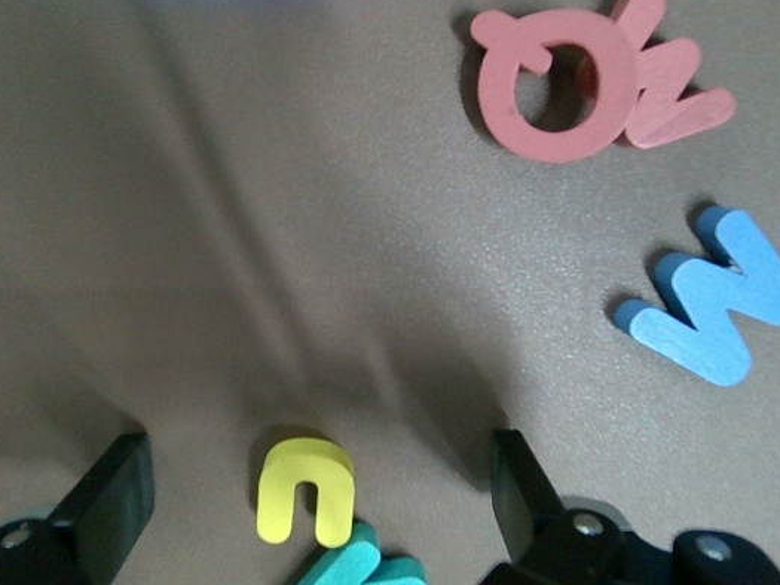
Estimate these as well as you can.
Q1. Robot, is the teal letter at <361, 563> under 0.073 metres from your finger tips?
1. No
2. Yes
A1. 2. Yes

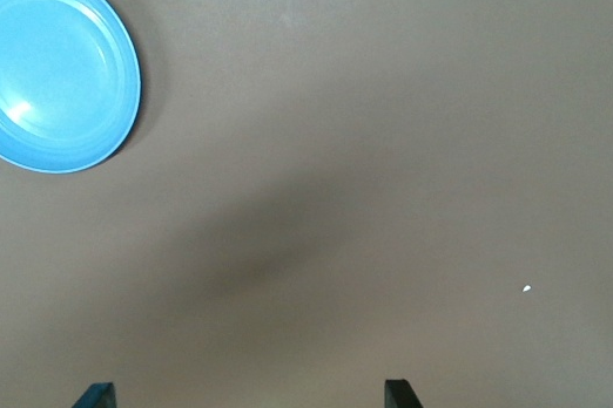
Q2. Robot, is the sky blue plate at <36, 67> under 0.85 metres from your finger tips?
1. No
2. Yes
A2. 2. Yes

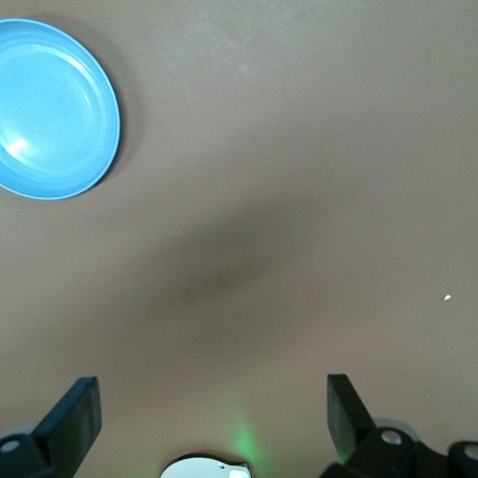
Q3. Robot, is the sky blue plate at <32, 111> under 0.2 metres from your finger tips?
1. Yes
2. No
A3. 2. No

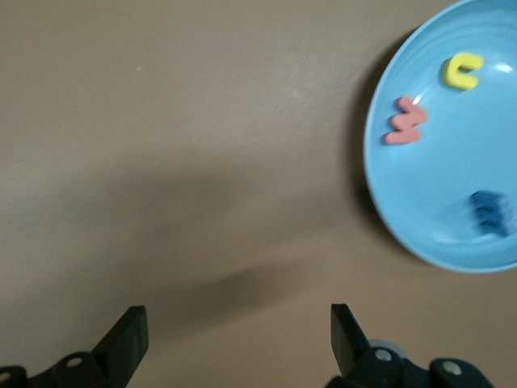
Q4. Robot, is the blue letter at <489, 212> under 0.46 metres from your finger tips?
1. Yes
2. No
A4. 1. Yes

